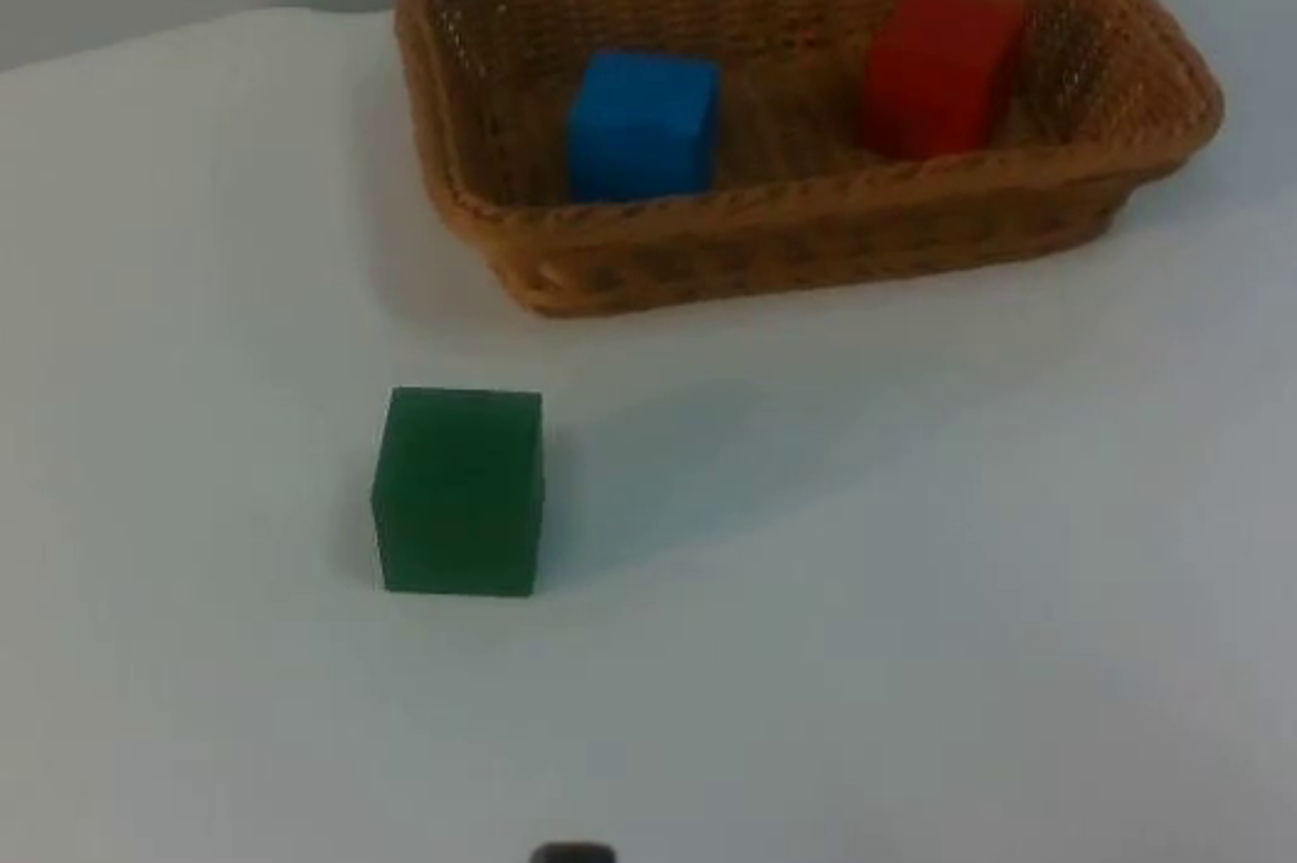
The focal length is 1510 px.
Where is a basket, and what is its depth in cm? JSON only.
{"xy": [805, 257], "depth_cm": 57.1}
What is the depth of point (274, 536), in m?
0.52
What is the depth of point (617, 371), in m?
0.57
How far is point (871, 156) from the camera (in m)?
0.63
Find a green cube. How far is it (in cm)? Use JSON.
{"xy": [454, 491], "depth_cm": 46.6}
